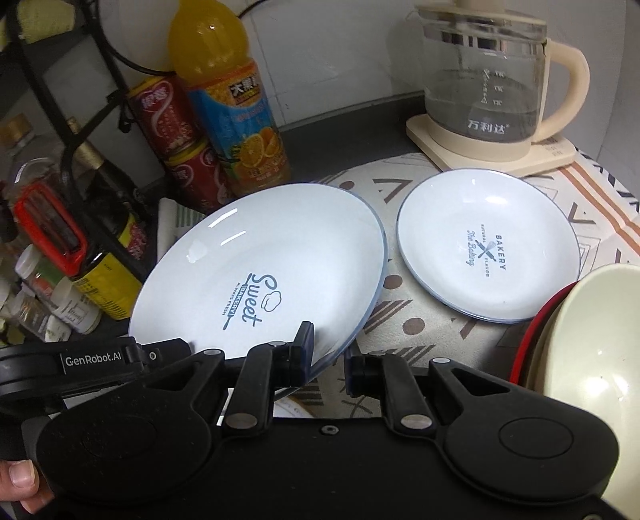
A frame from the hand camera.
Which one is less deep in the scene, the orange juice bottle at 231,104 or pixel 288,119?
The orange juice bottle at 231,104
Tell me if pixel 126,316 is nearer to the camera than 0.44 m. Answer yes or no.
Yes
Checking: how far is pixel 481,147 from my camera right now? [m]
Approx. 0.273 m
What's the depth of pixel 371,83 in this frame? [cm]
Approx. 36.2 cm
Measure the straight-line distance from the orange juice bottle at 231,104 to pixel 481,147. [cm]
Approx. 26.2 cm
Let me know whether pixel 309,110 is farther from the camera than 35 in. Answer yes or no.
No
